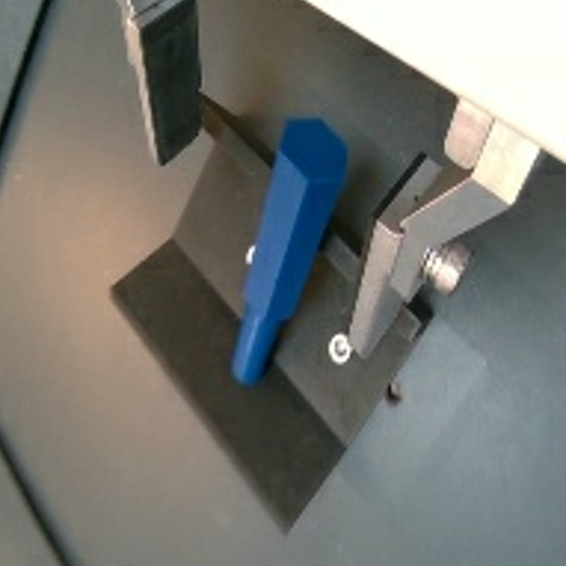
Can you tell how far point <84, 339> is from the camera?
about 27.6cm

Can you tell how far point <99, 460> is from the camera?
about 27.1cm

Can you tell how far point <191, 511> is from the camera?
about 24.6cm

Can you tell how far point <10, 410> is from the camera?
about 30.3cm

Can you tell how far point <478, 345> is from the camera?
about 19.5cm

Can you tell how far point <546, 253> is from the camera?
about 18.7cm

